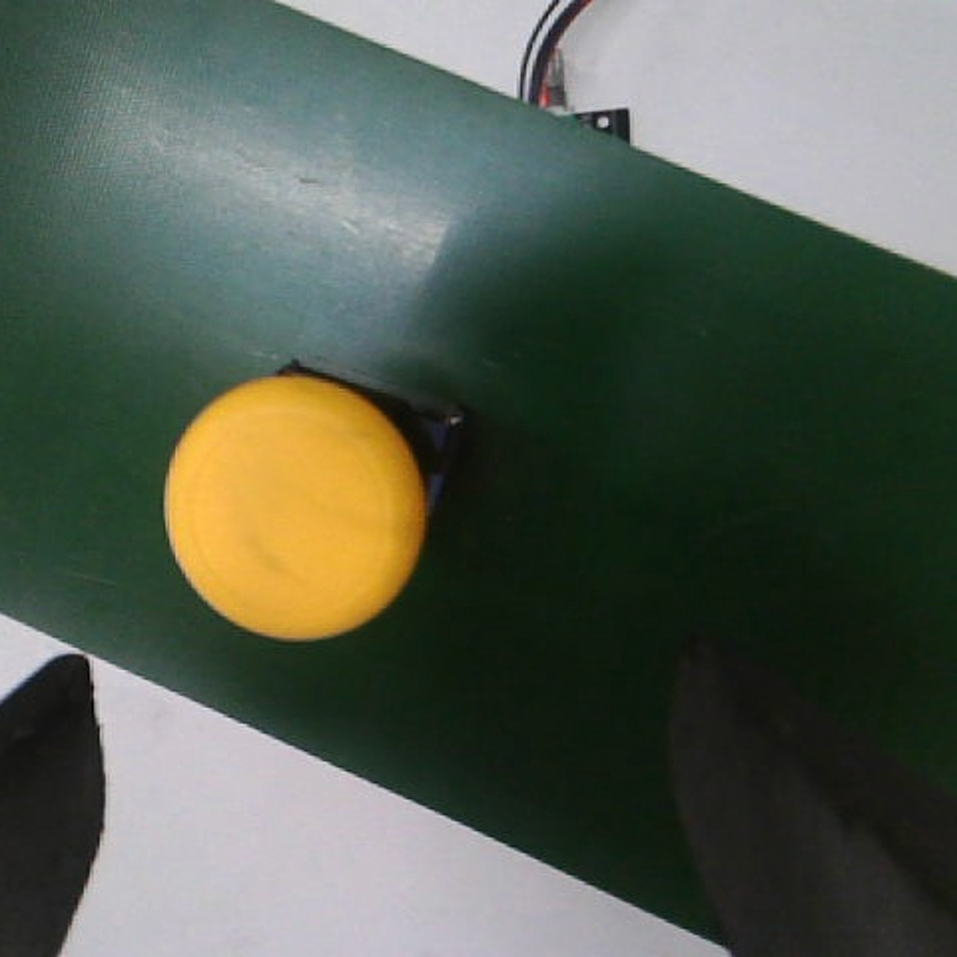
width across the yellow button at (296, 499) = 1.5 in
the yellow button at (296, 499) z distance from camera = 5.5 in
